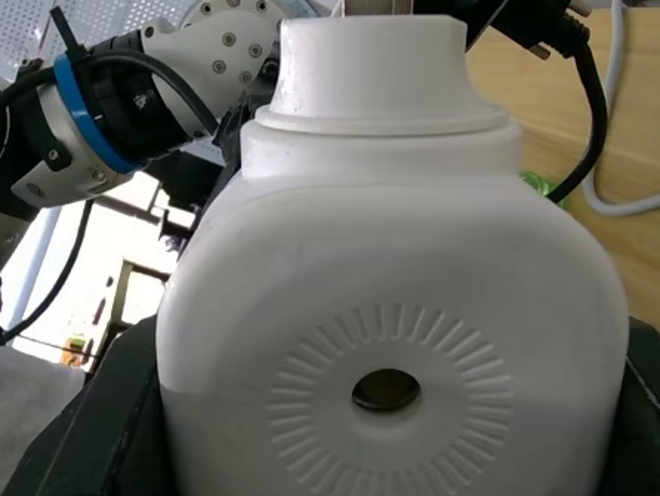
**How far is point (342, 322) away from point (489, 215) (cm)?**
2.0 cm.

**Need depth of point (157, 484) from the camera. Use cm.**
7.1 cm.

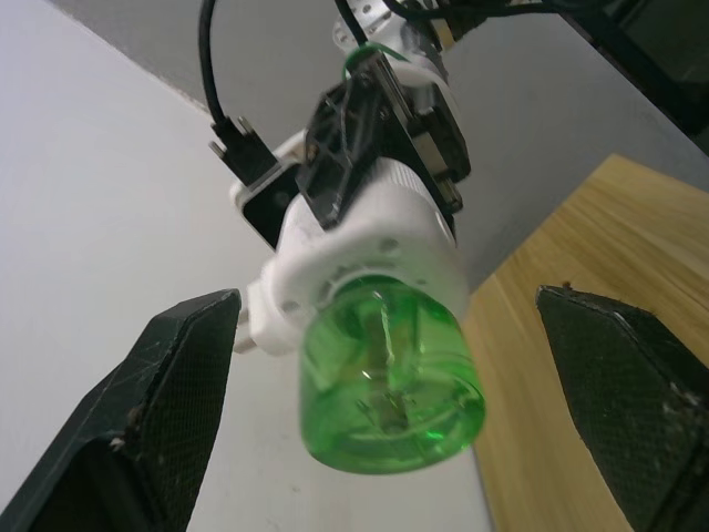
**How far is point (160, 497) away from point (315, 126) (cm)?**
11.4 cm.

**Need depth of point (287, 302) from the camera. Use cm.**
12.9 cm.

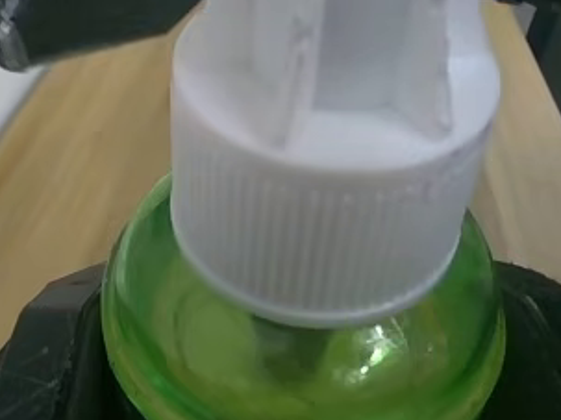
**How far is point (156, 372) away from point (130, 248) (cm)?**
1.4 cm.

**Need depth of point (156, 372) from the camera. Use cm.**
6.6 cm.

